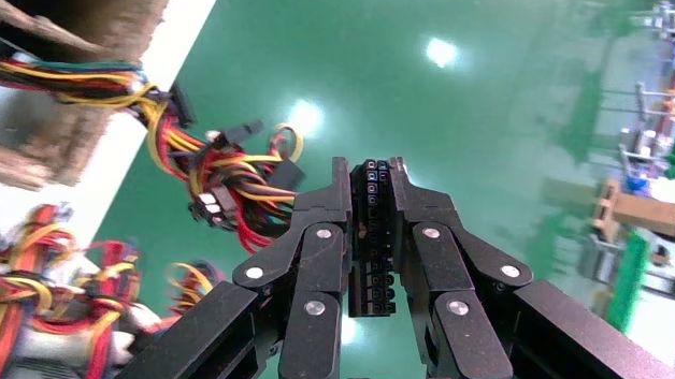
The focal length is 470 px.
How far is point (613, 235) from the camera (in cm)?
406.7
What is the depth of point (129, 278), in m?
0.377
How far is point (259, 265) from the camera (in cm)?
10.1
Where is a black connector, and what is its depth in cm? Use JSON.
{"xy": [372, 242], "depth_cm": 14.3}
